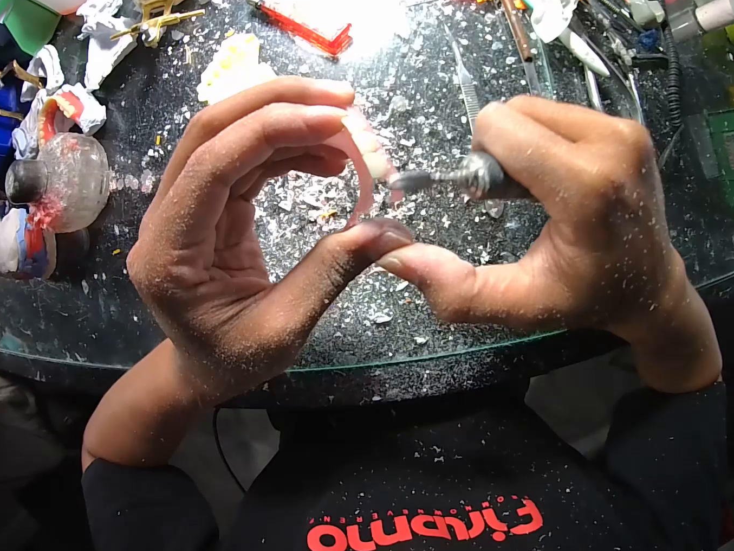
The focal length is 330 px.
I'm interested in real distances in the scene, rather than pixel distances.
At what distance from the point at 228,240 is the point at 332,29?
159mm

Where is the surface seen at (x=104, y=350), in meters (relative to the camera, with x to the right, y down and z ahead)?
(-0.236, 0.071, 0.225)

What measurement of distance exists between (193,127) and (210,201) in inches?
1.05

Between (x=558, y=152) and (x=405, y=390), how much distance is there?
0.634 ft

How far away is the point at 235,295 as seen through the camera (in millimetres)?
110

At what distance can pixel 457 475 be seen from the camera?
205 mm

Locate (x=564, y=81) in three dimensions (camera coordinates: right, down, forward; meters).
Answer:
(0.149, -0.145, 0.187)

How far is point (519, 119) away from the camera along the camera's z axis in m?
0.093

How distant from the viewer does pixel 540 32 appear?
16.3cm

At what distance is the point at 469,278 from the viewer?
102mm

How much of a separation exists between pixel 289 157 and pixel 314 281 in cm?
4.9

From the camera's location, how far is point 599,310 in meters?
0.102

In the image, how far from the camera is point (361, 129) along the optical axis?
0.305 ft

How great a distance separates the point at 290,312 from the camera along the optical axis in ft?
0.362

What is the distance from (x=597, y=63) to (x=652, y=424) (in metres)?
0.279

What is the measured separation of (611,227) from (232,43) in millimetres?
224

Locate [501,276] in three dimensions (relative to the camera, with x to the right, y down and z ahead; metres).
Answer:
(0.045, 0.001, 0.106)

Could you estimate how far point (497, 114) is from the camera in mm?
98
